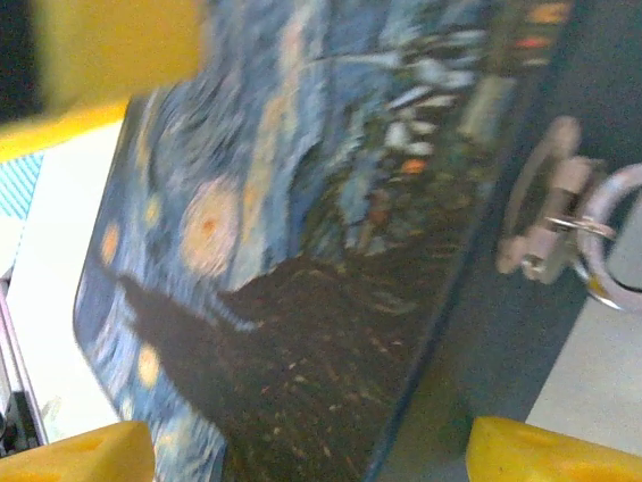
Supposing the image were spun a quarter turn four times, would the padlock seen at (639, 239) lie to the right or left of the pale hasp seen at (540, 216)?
Right.
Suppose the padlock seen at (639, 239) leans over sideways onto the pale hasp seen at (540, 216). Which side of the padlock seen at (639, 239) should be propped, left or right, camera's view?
Left.
